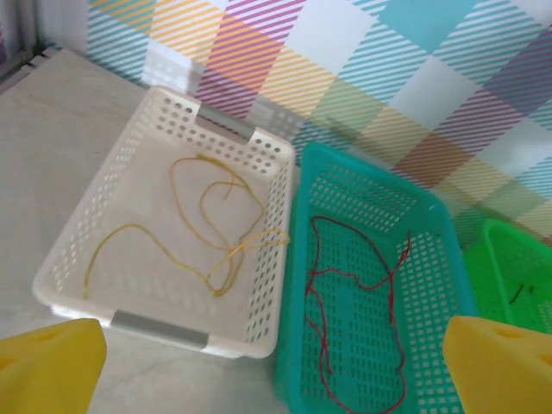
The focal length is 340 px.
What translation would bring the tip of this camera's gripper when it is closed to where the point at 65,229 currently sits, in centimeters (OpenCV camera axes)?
(-17.7, -1.7, 19.4)

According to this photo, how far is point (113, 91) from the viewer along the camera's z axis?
504 mm

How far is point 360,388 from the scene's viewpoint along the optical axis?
0.41 meters

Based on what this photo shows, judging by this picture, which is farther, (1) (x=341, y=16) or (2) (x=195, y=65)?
(2) (x=195, y=65)

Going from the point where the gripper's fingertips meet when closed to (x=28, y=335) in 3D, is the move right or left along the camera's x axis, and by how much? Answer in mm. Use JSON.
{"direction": "left", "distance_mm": 59}

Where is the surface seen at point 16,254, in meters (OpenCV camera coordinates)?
(-0.254, 0.046, 0.334)

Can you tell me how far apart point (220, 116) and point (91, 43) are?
0.25 m

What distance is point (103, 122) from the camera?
46.6 cm

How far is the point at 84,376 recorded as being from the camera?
0.09m

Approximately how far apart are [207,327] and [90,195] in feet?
0.60

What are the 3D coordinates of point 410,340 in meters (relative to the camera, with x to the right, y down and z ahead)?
(0.194, 0.184, 0.470)

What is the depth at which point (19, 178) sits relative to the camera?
375mm

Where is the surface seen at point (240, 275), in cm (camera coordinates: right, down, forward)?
(-3.9, 8.5, 42.7)

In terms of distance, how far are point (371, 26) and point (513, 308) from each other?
578mm

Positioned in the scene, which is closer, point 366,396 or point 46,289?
point 46,289

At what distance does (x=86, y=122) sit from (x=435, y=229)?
0.53m

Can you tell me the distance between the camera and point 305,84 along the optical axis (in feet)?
1.64

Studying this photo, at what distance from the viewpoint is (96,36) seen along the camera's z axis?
499 millimetres

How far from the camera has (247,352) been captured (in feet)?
0.98

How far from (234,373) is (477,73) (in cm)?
48.3

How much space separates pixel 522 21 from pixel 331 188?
11.95 inches

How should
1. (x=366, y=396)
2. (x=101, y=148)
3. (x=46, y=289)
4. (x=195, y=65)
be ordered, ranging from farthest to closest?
(x=195, y=65), (x=101, y=148), (x=366, y=396), (x=46, y=289)

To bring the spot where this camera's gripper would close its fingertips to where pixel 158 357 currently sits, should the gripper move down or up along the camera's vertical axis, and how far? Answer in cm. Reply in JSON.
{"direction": "down", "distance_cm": 11.5}

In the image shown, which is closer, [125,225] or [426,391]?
[125,225]

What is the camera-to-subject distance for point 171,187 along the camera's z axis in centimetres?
45.1

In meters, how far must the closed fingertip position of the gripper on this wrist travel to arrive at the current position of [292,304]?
0.23

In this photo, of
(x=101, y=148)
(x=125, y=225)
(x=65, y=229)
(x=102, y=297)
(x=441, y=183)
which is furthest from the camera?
(x=441, y=183)
